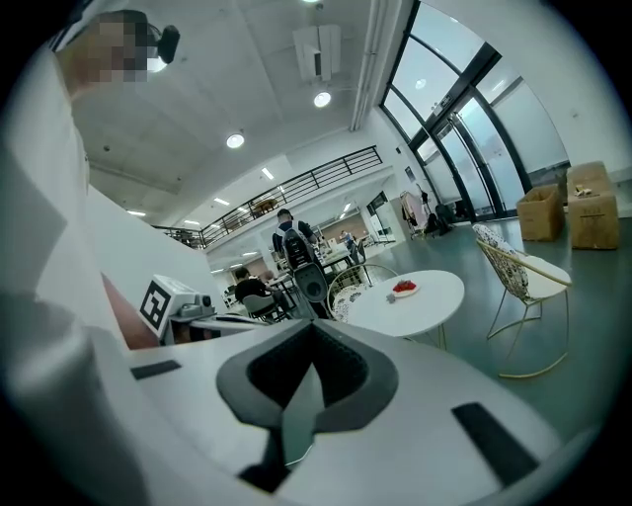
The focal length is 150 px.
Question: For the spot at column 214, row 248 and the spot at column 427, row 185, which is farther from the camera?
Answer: Between the spot at column 214, row 248 and the spot at column 427, row 185, the one lying at greater depth is the spot at column 214, row 248.

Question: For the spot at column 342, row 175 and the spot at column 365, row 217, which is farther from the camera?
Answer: Between the spot at column 342, row 175 and the spot at column 365, row 217, the one lying at greater depth is the spot at column 365, row 217.

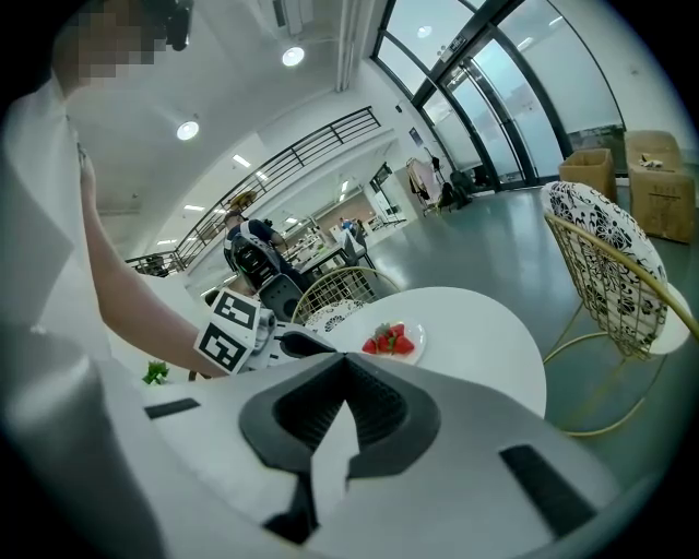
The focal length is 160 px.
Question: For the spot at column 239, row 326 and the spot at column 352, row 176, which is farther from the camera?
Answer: Between the spot at column 239, row 326 and the spot at column 352, row 176, the one lying at greater depth is the spot at column 352, row 176.

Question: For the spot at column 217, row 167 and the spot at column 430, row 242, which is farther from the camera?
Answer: Between the spot at column 217, row 167 and the spot at column 430, row 242, the one lying at greater depth is the spot at column 217, row 167.

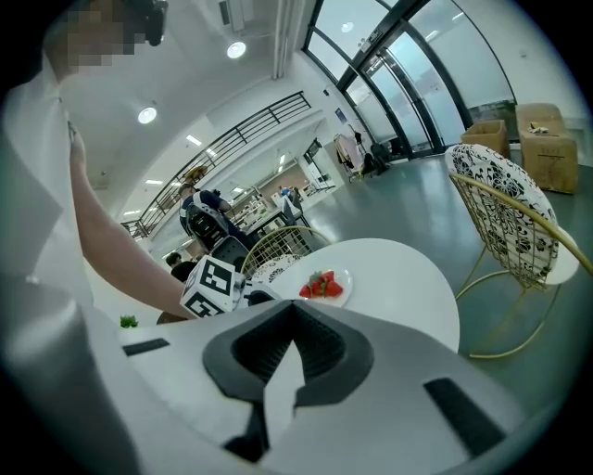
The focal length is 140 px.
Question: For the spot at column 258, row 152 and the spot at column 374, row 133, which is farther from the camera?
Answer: Between the spot at column 258, row 152 and the spot at column 374, row 133, the one lying at greater depth is the spot at column 258, row 152.

